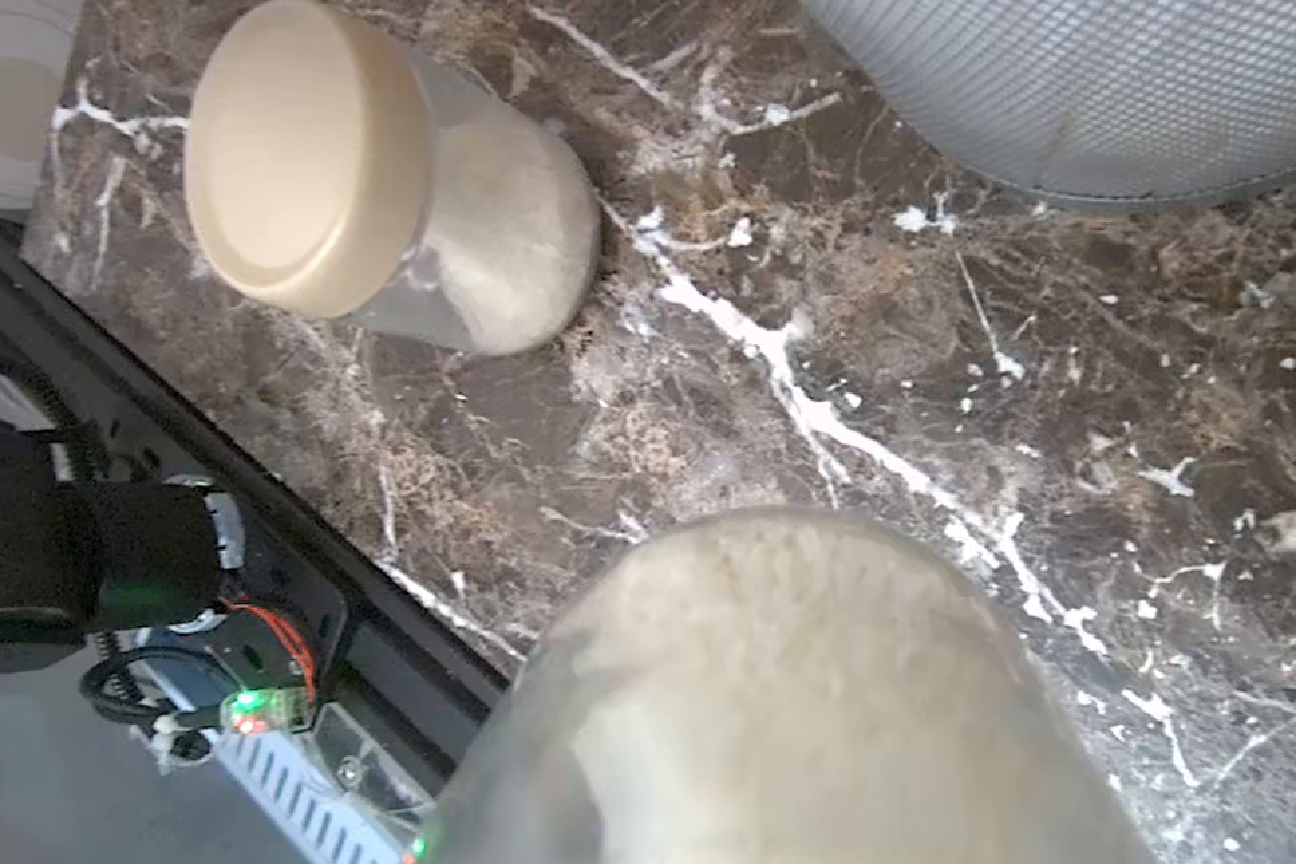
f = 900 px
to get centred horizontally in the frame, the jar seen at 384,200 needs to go right.
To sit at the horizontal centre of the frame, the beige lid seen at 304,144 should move right.
